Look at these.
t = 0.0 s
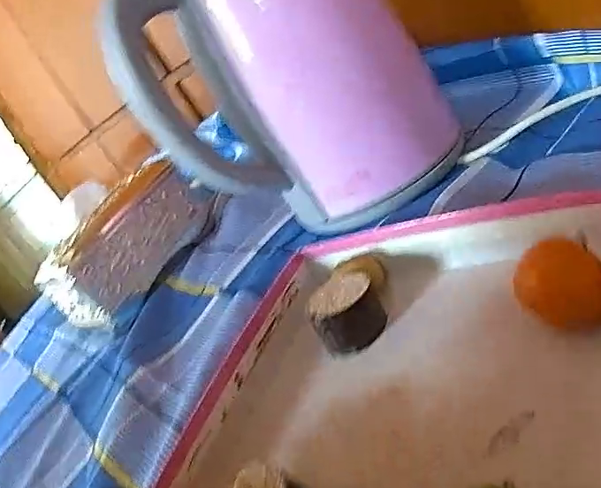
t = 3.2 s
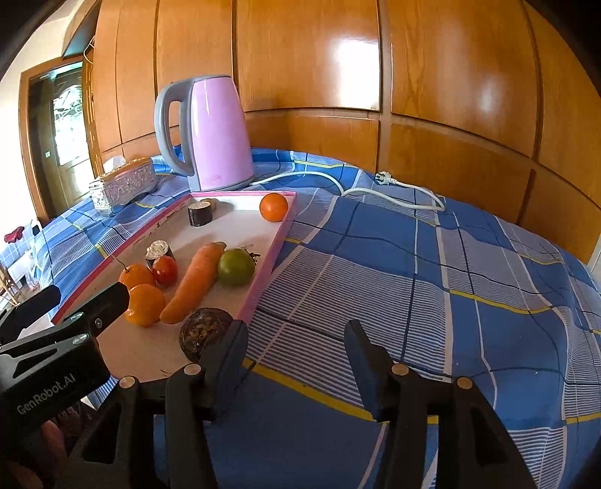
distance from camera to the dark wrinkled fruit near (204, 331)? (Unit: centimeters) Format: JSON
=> {"result_cm": 14}
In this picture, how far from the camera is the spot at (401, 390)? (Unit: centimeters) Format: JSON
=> {"result_cm": 6}
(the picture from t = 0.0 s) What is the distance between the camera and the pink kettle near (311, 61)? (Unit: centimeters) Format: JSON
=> {"result_cm": 33}
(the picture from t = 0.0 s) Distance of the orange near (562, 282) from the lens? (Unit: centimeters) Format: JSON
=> {"result_cm": 19}
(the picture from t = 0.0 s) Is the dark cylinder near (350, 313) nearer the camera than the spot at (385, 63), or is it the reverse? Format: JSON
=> {"result": "dark cylinder near (350, 313)"}
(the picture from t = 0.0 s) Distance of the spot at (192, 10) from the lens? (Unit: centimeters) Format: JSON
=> {"result_cm": 33}
